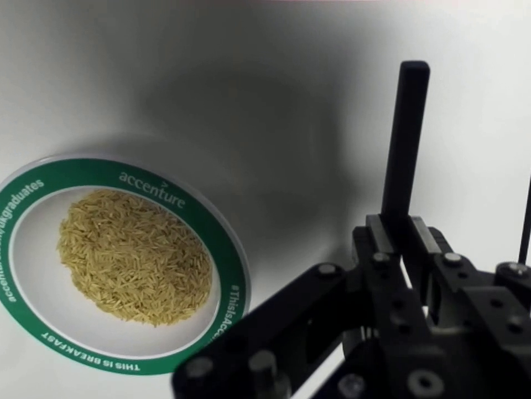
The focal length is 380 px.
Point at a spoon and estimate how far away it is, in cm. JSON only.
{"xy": [408, 132], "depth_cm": 15.1}
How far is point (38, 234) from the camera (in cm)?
24.3
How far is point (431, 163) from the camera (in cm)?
25.9
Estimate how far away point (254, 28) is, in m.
0.224
